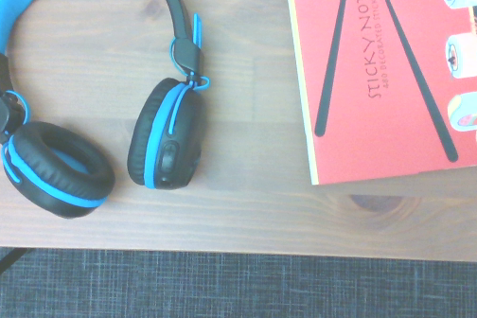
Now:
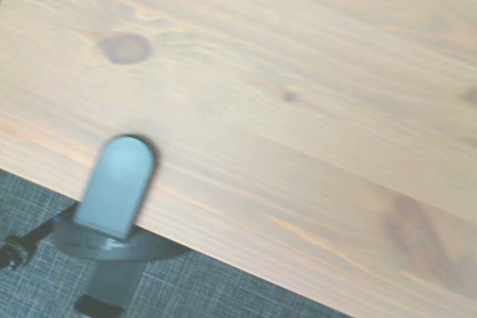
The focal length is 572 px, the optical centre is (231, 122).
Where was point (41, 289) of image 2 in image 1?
out of view
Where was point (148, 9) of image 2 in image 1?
out of view
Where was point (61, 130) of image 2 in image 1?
out of view
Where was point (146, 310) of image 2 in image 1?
out of view
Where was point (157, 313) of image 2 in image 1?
out of view
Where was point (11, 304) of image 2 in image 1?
out of view
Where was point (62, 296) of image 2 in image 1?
out of view
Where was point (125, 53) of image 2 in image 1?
out of view
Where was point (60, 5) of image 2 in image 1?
out of view
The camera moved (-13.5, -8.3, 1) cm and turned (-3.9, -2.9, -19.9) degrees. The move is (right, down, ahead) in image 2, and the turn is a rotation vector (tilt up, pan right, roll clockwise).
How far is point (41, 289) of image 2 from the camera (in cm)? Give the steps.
Same point in image 1: out of view, so can't triangulate
Depth ~ 109.5 cm
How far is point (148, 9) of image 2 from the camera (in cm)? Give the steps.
Same point in image 1: out of view, so can't triangulate
Depth ~ 40.8 cm
